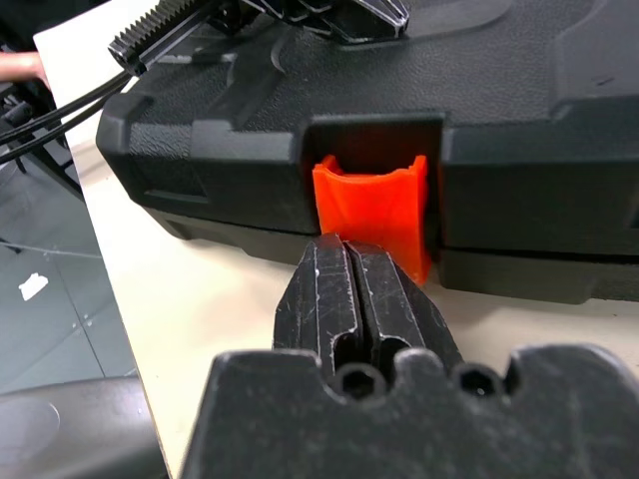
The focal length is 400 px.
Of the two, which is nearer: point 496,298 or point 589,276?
point 589,276

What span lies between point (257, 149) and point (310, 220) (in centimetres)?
2.5

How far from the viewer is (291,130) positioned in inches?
4.11

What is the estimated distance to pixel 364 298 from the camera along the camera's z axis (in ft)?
0.233

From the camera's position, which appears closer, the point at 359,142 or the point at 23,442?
the point at 359,142

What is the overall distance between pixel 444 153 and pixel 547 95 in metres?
0.026

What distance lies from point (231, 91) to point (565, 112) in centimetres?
9.8

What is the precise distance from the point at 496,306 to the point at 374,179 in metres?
0.062

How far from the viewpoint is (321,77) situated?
0.392ft

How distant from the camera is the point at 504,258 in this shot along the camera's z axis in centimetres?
10.4

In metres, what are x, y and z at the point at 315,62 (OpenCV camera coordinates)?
(0.000, -0.058, 0.128)

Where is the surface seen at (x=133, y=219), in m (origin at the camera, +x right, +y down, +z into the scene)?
(-0.099, -0.011, 0.212)

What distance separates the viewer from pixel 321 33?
5.28 inches

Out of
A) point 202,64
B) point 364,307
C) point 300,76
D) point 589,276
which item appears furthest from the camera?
point 202,64

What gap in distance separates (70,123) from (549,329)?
312mm

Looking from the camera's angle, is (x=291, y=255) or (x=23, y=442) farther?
(x=23, y=442)

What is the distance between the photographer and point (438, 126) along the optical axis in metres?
0.091

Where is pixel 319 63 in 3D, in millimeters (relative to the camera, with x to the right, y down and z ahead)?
(1, -57, 126)

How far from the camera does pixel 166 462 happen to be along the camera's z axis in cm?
12.2

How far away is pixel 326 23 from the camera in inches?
5.14

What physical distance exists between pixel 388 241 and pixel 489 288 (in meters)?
0.045

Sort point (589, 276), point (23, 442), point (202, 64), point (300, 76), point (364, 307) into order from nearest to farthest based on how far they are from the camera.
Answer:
point (364, 307), point (589, 276), point (300, 76), point (202, 64), point (23, 442)

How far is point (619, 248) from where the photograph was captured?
8.9 cm
